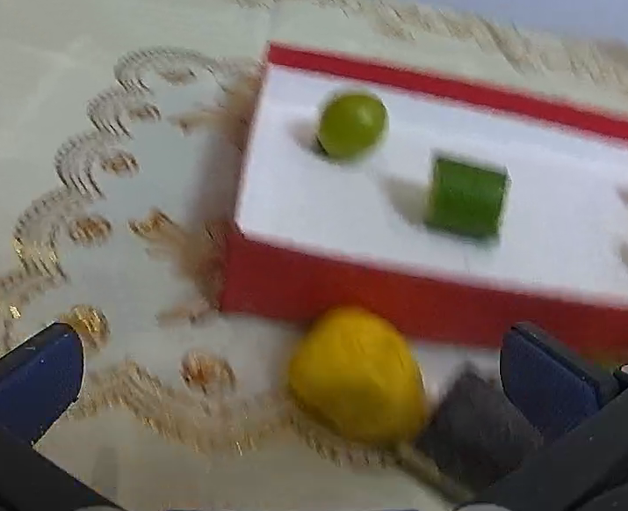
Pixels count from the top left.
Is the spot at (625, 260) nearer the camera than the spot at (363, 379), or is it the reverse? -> The spot at (363, 379)
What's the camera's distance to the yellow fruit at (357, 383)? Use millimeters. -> Approximately 191 millimeters
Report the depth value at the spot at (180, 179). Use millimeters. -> Approximately 289 millimeters
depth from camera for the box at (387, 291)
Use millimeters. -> Approximately 217 millimeters
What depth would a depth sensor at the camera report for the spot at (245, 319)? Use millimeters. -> Approximately 230 millimeters
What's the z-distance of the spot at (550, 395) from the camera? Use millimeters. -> Approximately 116 millimeters
